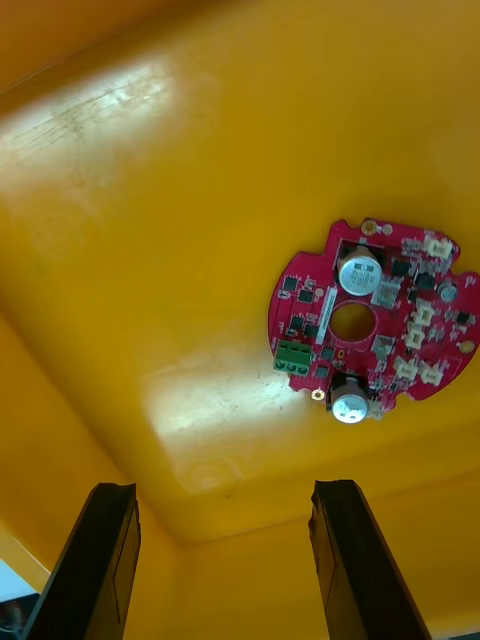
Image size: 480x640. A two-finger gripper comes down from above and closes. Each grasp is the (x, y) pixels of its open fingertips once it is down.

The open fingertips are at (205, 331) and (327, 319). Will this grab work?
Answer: No

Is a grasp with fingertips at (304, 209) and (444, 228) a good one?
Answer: No

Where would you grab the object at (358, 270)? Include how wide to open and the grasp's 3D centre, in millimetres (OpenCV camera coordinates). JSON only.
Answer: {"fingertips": [[311, 279], [407, 251]], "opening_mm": 38, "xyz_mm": [51, -18, 158]}

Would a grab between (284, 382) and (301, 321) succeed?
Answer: Yes

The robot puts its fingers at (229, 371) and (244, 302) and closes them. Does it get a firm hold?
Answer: No

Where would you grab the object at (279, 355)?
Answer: [[288, 381], [301, 324]]

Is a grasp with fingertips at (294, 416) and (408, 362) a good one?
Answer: Yes

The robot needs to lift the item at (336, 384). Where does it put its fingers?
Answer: [[306, 395], [391, 390]]

